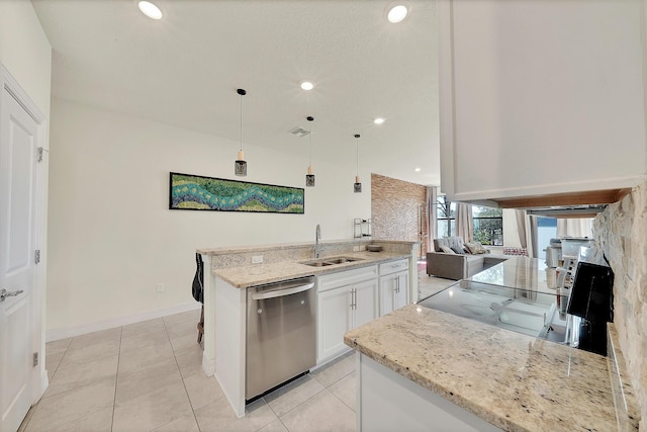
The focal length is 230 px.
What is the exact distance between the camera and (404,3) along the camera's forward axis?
5.02ft

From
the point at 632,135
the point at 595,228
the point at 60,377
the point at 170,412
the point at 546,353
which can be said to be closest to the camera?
the point at 632,135

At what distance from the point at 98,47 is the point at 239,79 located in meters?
1.08

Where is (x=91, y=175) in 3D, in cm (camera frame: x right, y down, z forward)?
(-283, -49, 287)

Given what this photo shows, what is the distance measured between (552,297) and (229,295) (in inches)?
84.8

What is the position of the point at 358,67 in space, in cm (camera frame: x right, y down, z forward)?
(32, -136, 215)

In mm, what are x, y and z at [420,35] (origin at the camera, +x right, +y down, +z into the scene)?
(737, -1373, 1791)

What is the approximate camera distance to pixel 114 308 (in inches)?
117

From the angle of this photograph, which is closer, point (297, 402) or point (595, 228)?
point (595, 228)

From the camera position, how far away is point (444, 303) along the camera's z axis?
1.30 meters

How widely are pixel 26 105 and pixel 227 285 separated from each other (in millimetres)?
1763

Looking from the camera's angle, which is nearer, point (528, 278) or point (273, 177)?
point (528, 278)

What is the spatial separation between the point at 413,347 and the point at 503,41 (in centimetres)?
94

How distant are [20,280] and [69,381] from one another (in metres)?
1.06

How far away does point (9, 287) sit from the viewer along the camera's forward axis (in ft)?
4.56

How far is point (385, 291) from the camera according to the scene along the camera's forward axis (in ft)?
8.83

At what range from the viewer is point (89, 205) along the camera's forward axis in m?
2.86

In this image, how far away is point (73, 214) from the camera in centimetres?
277

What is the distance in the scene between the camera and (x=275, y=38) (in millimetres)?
1821

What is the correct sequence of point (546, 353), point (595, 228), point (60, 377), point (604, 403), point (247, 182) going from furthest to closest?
point (247, 182) > point (60, 377) > point (595, 228) > point (546, 353) > point (604, 403)

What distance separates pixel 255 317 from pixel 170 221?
8.19ft

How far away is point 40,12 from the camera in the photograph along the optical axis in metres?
1.61

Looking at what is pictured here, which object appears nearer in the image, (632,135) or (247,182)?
(632,135)
